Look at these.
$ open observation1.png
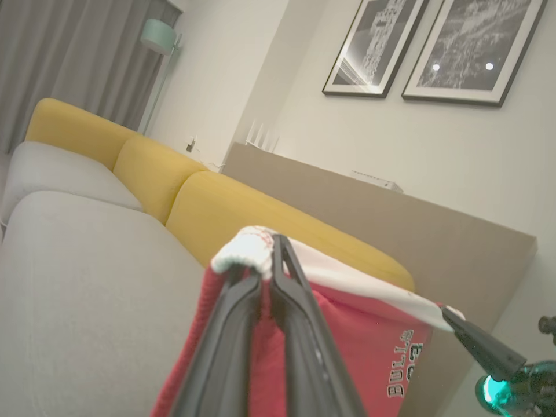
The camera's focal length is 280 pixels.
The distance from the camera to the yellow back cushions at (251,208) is 1.1 metres.
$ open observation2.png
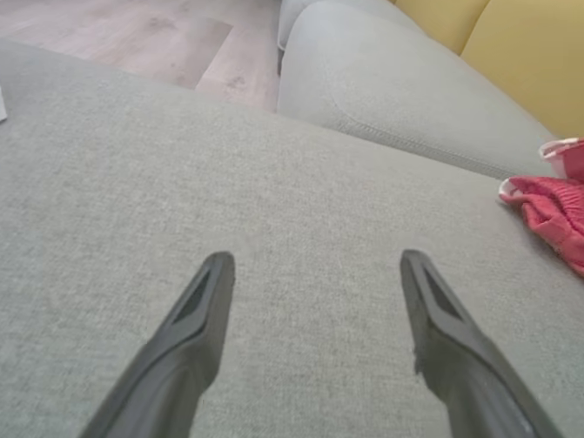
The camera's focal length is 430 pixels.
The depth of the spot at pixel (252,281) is 0.2 metres.
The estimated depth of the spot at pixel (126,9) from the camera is 1.9 metres.
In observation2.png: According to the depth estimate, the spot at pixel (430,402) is 0.2 metres from the camera.
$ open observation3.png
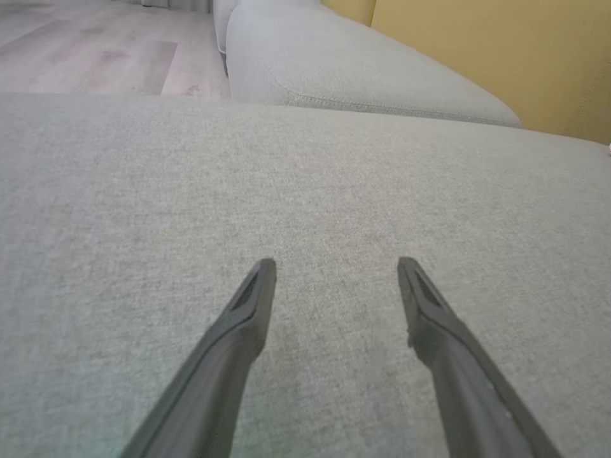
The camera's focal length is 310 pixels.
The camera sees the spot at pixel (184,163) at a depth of 0.2 metres.
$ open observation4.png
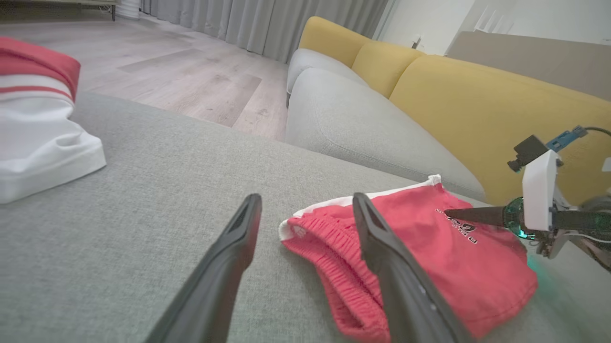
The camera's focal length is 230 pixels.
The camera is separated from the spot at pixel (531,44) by 1.0 metres.
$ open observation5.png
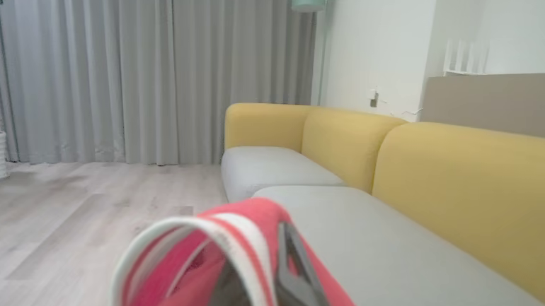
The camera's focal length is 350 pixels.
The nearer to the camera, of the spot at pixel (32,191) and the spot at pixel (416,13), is the spot at pixel (416,13).
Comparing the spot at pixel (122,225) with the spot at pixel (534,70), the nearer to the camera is the spot at pixel (534,70).
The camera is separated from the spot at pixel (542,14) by 1.6 metres.
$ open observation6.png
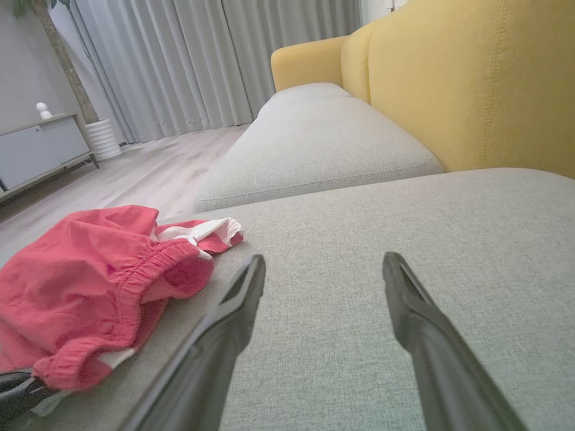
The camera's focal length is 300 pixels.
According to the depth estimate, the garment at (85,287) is 0.2 metres from the camera.
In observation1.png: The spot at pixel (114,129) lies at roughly 2.3 metres from the camera.
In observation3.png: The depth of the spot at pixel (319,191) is 0.2 metres.
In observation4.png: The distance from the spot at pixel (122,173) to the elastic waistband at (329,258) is 0.2 metres.
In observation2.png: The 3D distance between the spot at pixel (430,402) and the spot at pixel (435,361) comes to 0.1 metres.
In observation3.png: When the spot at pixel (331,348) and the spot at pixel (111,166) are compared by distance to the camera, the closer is the spot at pixel (331,348).
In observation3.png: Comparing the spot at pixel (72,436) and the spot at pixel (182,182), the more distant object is the spot at pixel (182,182).
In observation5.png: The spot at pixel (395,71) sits 2.2 metres from the camera.
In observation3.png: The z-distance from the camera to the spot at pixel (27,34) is 1.7 metres.
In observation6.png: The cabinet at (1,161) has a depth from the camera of 2.1 metres.
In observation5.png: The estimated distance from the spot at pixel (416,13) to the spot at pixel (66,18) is 3.0 metres.
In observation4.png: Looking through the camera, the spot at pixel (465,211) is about 0.3 metres away.
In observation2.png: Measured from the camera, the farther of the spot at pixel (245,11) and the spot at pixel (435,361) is the spot at pixel (245,11).
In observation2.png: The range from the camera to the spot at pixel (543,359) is 0.2 metres.
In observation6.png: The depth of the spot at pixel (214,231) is 0.3 metres.
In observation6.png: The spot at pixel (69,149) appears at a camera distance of 2.7 metres.
